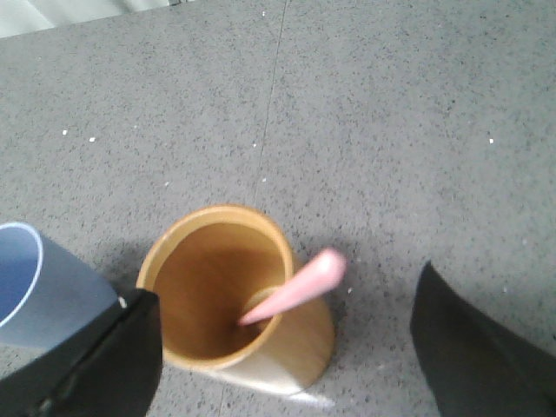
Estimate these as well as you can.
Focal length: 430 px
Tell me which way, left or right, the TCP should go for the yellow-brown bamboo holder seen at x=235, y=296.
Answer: left
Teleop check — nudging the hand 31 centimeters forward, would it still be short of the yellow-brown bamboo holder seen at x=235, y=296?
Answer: no
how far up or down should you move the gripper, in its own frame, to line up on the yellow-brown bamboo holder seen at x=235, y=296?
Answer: 9.9 centimeters down
